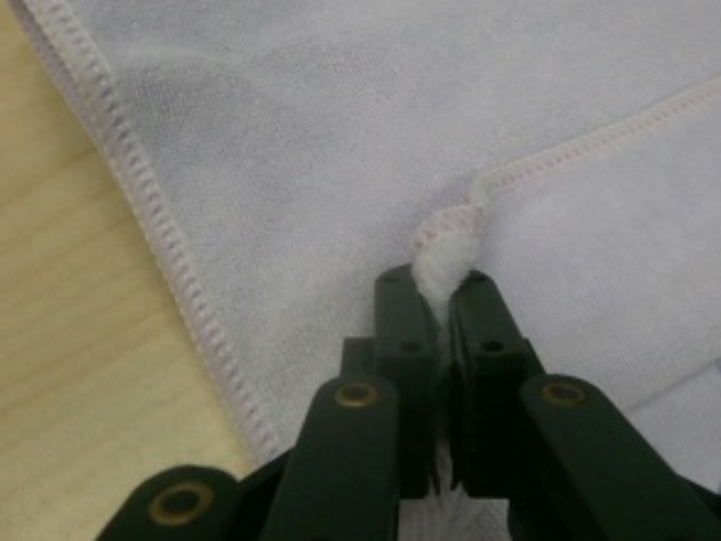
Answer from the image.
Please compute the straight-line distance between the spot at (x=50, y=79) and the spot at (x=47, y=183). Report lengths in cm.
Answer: Approximately 3.0 centimeters.
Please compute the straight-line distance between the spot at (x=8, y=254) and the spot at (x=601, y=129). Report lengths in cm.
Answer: Approximately 15.6 centimeters.
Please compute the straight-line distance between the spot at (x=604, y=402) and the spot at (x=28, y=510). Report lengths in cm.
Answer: Approximately 9.9 centimeters.
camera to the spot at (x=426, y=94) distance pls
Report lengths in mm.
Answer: It's 144 millimeters away.
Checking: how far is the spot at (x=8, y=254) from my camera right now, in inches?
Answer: About 4.6 inches from the camera.
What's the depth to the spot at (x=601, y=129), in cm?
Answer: Around 15.5 centimeters.
